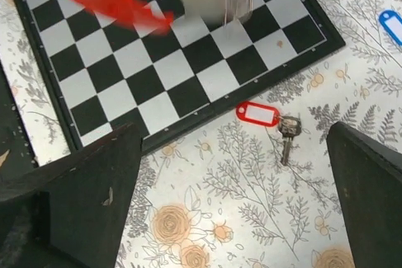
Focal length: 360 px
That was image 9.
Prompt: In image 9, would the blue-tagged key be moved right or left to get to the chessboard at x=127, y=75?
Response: left

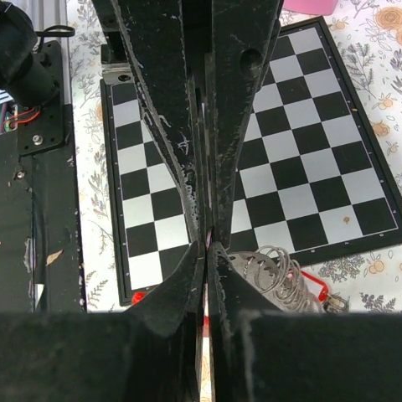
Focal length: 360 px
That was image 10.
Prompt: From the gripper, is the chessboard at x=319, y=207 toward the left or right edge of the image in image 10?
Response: right

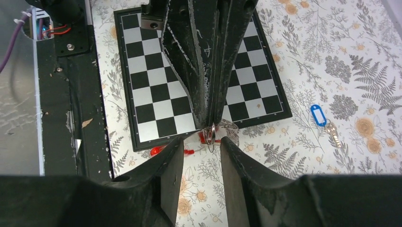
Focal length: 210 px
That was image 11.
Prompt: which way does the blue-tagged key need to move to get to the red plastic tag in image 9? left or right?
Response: left

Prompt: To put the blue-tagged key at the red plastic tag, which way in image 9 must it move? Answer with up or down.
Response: down

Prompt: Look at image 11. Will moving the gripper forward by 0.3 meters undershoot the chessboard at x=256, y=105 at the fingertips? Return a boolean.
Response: false

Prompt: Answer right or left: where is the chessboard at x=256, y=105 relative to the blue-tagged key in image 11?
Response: left

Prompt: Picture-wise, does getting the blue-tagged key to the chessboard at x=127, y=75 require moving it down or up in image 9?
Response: down

